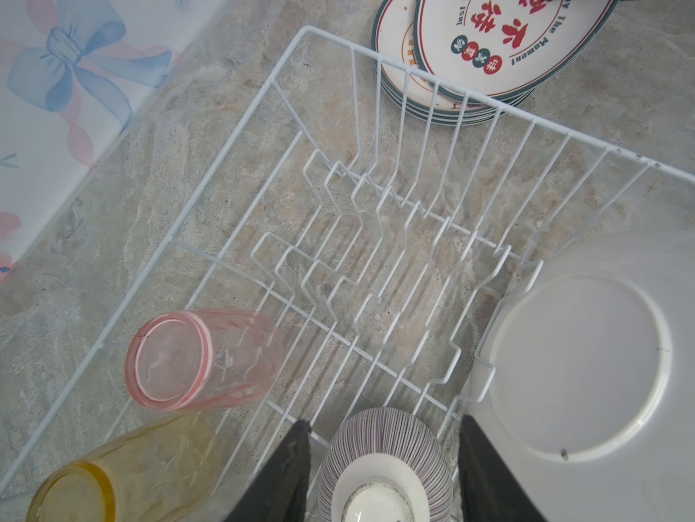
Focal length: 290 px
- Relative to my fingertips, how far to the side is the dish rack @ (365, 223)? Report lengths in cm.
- left 1.0 centimetres
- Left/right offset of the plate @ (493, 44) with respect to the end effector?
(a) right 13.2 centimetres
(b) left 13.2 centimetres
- (a)
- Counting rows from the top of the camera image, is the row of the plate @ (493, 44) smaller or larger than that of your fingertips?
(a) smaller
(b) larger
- (a)
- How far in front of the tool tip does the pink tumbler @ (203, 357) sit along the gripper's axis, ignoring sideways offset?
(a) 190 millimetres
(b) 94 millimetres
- (b)
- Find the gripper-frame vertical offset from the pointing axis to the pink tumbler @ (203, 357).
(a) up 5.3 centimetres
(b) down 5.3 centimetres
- (b)
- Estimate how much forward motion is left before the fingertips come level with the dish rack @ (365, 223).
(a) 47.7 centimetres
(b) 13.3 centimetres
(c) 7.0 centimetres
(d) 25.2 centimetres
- (d)
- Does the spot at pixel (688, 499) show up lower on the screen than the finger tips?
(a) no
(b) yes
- (b)
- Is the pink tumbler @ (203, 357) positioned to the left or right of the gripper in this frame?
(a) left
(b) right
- (a)
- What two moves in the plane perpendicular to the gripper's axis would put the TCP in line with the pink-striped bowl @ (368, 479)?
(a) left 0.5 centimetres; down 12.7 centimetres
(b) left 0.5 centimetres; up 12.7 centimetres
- (a)
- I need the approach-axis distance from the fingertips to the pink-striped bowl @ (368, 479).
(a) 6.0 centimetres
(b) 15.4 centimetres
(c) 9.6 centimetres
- (a)
